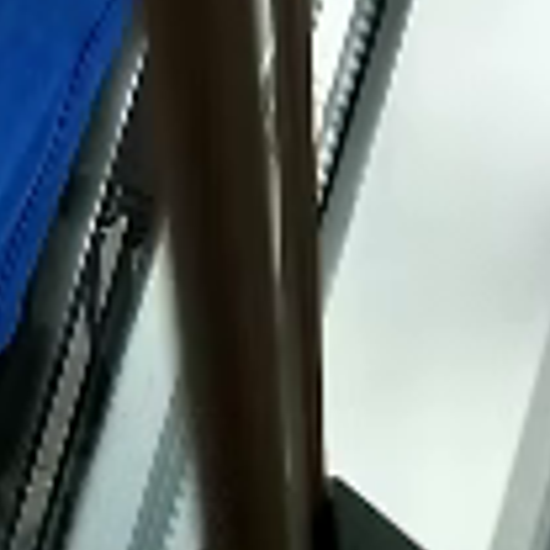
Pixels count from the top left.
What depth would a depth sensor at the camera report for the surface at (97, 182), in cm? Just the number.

28.7

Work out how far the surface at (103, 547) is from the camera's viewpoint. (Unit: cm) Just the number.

28.8

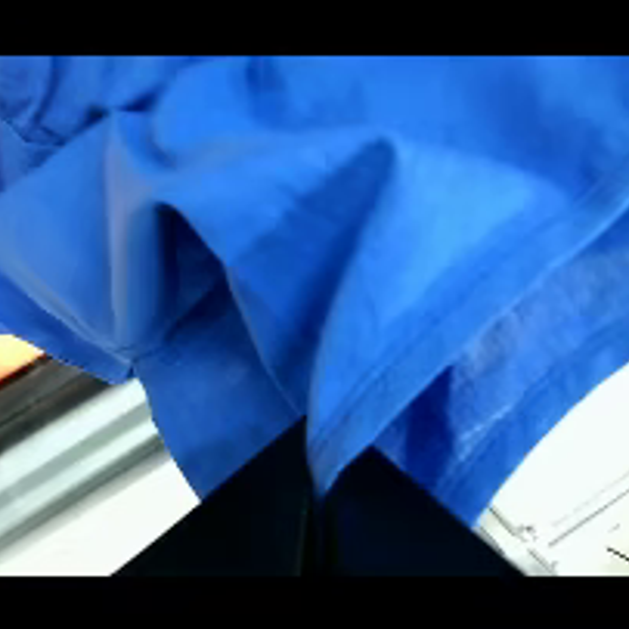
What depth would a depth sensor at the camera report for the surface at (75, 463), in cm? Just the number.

32.6

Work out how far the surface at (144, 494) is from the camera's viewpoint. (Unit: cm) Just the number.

34.1

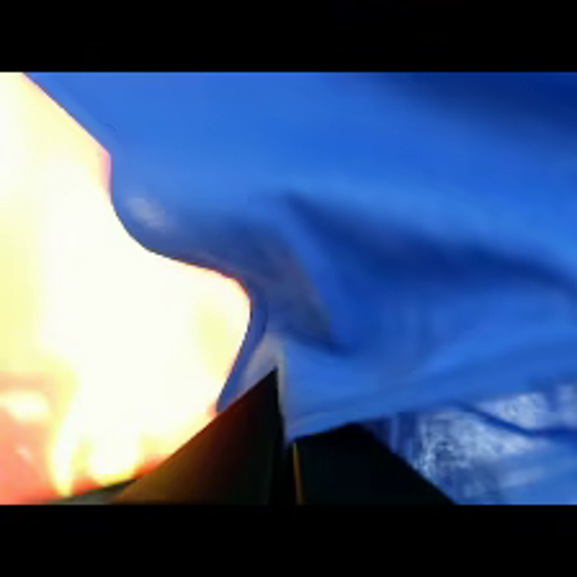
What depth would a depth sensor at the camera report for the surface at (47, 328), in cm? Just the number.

27.4

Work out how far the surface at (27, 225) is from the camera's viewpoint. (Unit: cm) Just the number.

25.4

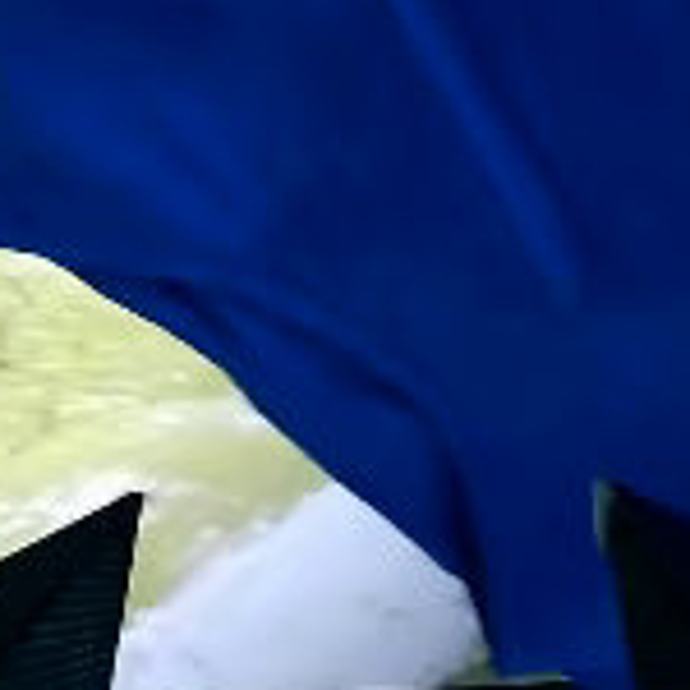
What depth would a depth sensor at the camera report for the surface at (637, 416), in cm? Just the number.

30.4

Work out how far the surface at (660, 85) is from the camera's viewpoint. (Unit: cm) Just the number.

28.1

